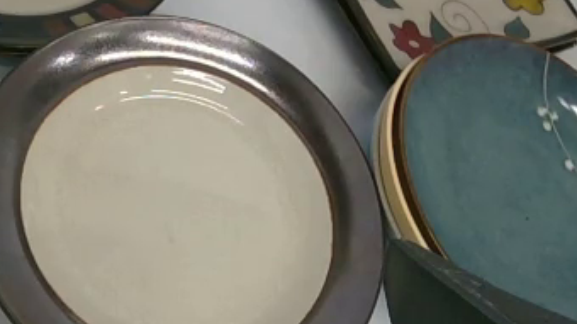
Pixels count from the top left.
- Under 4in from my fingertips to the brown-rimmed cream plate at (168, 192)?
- no
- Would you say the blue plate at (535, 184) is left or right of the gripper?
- right
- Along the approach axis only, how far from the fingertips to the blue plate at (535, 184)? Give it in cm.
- about 18.4cm
